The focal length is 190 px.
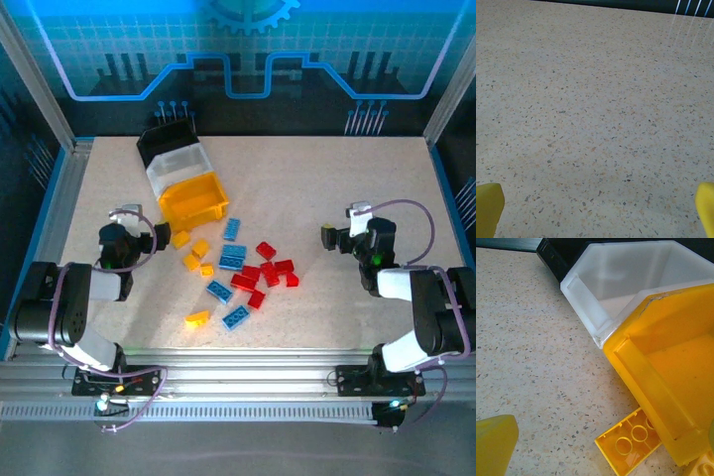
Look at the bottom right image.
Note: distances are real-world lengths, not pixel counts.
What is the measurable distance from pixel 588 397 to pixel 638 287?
21.0 centimetres

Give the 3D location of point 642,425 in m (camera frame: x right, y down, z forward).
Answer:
(0.038, 0.054, 0.151)

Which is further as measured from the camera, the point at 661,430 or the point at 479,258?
the point at 479,258

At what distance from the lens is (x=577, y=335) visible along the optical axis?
243mm

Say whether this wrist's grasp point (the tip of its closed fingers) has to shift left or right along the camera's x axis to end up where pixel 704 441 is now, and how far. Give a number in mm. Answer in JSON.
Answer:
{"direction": "right", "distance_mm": 62}

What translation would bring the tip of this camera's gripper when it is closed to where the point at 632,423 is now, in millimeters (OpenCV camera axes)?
(22, 19, 60)

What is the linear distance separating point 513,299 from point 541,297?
3.8 cm

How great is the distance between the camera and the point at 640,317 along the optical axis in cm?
17.0

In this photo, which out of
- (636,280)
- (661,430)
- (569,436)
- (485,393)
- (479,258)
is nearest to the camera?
(661,430)

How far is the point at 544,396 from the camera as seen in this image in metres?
0.18

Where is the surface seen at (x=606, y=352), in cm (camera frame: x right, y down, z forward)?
(1.1, -0.4, 18.8)

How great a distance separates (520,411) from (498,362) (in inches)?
2.57

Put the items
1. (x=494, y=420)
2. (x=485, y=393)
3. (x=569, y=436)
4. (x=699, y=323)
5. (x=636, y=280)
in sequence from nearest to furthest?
(x=494, y=420) < (x=569, y=436) < (x=485, y=393) < (x=699, y=323) < (x=636, y=280)

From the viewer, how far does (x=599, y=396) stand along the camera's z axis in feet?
0.62

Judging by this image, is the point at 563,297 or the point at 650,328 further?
the point at 563,297

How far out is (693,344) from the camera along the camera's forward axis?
0.24 metres

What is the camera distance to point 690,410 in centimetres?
18.2

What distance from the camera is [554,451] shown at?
6.05 inches

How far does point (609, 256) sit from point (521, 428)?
0.728 feet

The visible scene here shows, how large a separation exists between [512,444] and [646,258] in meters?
0.28

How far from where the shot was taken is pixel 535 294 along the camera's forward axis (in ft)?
0.97

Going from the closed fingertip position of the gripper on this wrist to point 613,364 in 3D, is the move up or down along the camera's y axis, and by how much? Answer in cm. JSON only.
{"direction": "up", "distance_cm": 2.7}

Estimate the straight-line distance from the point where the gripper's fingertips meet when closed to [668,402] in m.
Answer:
0.07

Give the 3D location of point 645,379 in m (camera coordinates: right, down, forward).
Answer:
(0.042, 0.018, 0.158)

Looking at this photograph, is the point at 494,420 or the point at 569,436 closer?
the point at 494,420

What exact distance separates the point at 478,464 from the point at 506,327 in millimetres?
199

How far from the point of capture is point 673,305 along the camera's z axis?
0.589 ft
